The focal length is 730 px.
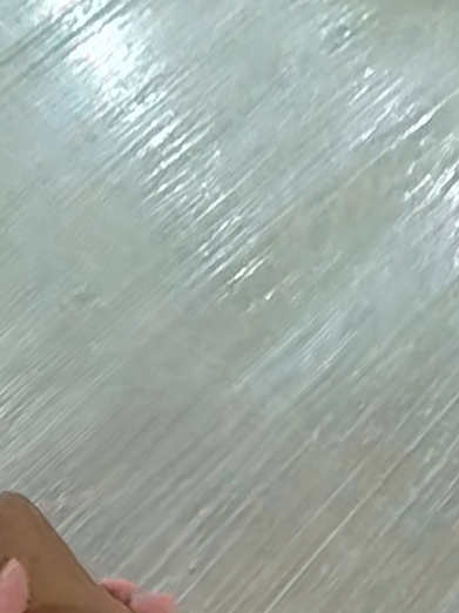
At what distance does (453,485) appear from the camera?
0.528m

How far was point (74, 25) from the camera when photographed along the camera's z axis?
89.0cm

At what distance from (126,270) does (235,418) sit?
175 millimetres

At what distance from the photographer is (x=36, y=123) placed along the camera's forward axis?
30.13 inches

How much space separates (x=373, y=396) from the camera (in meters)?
0.573

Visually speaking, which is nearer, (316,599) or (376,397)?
(316,599)

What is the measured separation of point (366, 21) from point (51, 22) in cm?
37.0

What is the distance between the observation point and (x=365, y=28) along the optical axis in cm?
86.7

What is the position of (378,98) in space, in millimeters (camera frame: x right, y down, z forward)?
(150, -211, 787)

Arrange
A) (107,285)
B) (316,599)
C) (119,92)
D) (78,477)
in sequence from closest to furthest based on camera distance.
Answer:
(316,599)
(78,477)
(107,285)
(119,92)

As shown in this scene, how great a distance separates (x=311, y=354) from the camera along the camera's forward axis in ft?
1.936

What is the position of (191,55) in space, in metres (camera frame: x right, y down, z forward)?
(-0.044, -0.277, 0.838)

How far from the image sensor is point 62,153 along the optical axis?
0.749 m

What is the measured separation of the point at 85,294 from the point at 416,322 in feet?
0.910

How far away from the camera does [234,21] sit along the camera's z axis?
878mm

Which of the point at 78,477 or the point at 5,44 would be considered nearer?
the point at 78,477

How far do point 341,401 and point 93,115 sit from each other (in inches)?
16.24

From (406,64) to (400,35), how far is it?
53mm

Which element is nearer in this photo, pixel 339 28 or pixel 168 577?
pixel 168 577

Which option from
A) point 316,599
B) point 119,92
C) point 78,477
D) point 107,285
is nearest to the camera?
point 316,599

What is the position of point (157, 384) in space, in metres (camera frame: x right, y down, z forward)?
(-0.057, 0.062, 0.576)

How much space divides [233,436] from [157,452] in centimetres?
5.8

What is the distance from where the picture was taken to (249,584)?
48.2 cm
